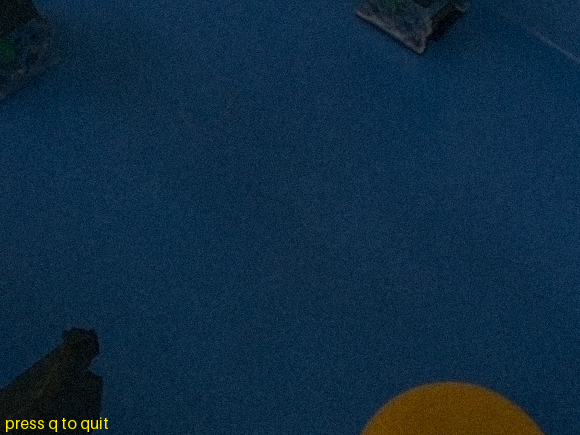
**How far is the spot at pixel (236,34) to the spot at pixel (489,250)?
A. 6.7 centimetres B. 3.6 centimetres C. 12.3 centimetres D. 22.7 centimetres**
C. 12.3 centimetres

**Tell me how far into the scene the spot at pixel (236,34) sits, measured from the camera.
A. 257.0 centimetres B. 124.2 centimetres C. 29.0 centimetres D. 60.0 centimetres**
C. 29.0 centimetres

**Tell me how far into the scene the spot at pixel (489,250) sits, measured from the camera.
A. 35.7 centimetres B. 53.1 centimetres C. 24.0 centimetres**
C. 24.0 centimetres

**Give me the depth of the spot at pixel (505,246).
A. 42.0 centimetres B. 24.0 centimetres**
B. 24.0 centimetres

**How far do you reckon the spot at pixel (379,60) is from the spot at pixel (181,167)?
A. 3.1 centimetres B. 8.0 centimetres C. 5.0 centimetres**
B. 8.0 centimetres

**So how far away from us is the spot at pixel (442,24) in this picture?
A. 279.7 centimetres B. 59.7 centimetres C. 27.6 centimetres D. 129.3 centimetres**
C. 27.6 centimetres

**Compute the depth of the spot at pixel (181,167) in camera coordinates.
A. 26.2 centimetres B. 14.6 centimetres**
A. 26.2 centimetres

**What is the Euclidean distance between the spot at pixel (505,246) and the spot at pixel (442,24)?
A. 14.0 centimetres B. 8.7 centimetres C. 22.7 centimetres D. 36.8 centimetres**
B. 8.7 centimetres

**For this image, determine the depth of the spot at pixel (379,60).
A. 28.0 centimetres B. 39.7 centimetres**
A. 28.0 centimetres

